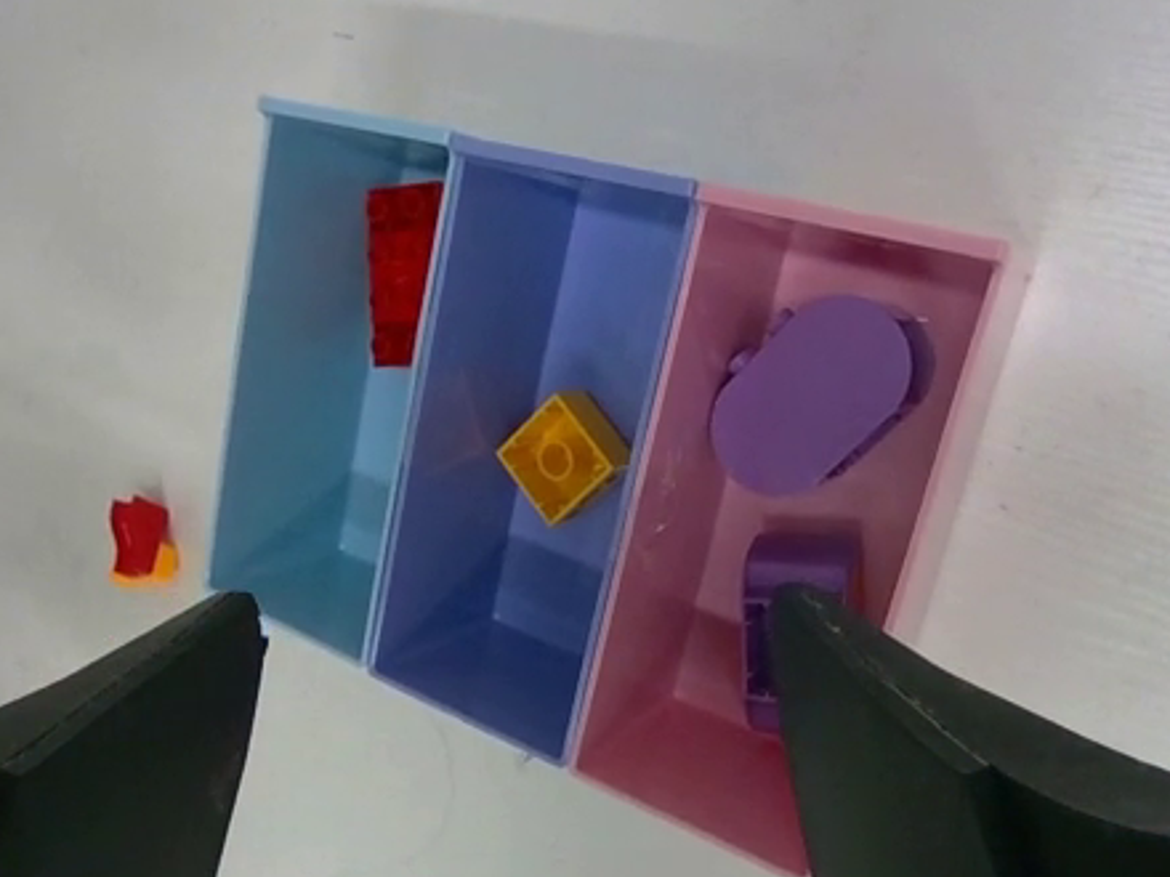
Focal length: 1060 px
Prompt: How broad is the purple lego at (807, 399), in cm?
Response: 4.1 cm

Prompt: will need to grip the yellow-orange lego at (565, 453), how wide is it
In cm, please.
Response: 3.6 cm

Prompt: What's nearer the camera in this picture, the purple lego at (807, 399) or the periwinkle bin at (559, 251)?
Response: the purple lego

